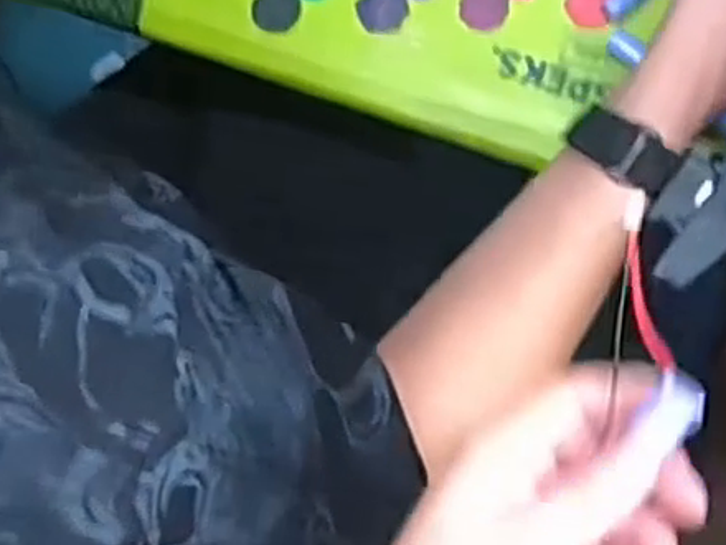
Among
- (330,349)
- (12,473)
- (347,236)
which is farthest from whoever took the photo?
(347,236)

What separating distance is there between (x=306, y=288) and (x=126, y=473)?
1.816 feet

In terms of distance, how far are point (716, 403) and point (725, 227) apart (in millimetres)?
861

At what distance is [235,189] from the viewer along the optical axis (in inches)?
30.63

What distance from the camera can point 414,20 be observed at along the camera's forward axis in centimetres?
59.9

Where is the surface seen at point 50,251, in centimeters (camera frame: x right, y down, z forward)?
(-7.8, -0.5, 26.9)

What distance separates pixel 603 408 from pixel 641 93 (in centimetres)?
19.1

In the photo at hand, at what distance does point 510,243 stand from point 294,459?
0.624 ft

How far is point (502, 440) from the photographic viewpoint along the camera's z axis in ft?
0.98

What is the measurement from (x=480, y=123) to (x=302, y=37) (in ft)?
0.37

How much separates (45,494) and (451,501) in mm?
108

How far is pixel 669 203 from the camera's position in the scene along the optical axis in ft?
1.47

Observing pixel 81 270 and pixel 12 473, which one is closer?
pixel 12 473

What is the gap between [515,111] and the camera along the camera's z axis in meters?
0.59

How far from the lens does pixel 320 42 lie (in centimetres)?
60.7

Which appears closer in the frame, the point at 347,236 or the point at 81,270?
the point at 81,270

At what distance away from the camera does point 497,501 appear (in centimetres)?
28.9

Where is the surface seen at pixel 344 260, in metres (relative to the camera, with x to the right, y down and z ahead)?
(-0.014, -0.009, 0.796)

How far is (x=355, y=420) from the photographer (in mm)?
406

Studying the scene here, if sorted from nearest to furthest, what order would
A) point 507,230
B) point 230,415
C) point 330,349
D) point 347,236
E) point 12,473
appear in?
point 12,473, point 230,415, point 330,349, point 507,230, point 347,236

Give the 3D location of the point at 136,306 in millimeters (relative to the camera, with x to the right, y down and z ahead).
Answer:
(-58, 9, 276)

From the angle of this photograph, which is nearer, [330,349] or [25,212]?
[25,212]

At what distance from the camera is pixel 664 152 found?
0.45 metres
